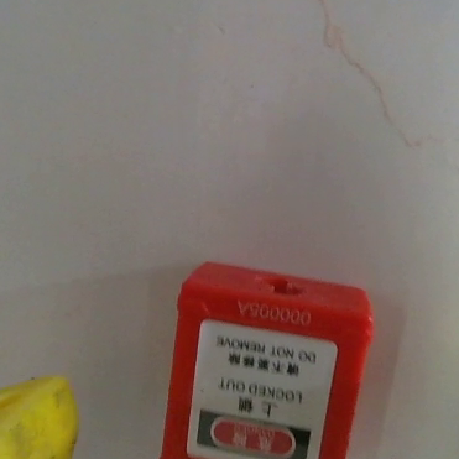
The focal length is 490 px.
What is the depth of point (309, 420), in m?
0.096
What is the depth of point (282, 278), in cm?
10.8
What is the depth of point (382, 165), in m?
0.107
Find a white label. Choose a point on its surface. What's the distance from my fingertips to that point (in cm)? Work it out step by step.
Where the fingertips would meet: pixel (276, 402), depth ≈ 9.4 cm
White label: pixel (262, 381), depth ≈ 9.6 cm
Forward = object depth − fingertip depth = 9.6 − 9.4 = 0.2 cm
Right of the fingertips ≈ -0.3 cm
Down from the fingertips ≈ -0.3 cm
Distance = √(forward² + right² + down²) = √(0.2² + (-0.3)² + (-0.3)²) = 0.5 cm
